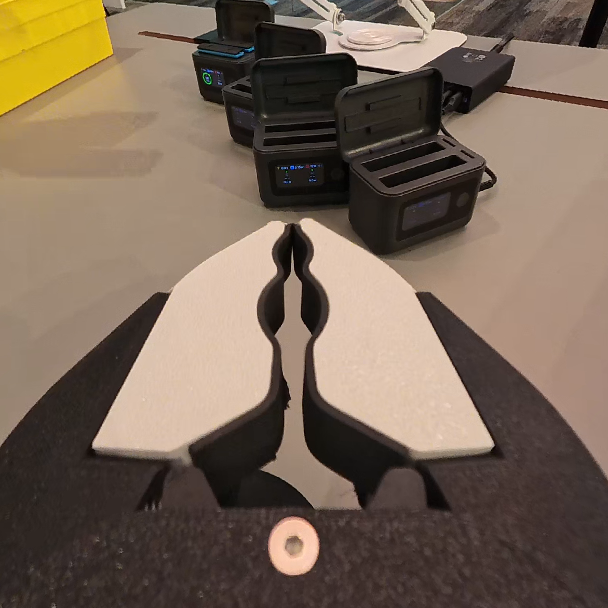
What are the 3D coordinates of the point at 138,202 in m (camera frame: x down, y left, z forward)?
(-0.085, 0.132, 0.323)

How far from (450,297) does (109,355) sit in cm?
20.2

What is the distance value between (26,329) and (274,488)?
0.17 m

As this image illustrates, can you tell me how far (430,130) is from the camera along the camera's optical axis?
27.7cm

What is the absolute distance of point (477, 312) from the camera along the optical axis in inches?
9.24

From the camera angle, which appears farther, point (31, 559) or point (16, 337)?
point (16, 337)

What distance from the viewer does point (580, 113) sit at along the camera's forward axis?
37.6 centimetres

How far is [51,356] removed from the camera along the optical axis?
23.1 centimetres

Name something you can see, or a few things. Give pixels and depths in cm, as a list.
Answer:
- stacked yellow bins [22, 45]: 44.0 cm
- black power adapter [475, 72]: 39.0 cm

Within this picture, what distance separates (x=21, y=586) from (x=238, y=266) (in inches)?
2.72

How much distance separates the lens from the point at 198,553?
5.3cm

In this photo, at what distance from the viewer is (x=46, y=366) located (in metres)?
0.23

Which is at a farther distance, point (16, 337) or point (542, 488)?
point (16, 337)

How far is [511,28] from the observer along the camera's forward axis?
8.268 ft

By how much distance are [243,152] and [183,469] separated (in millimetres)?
345

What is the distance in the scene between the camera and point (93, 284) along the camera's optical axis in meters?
0.27

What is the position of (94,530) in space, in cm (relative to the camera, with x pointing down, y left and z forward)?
(2.9, 2.7, 5.8)
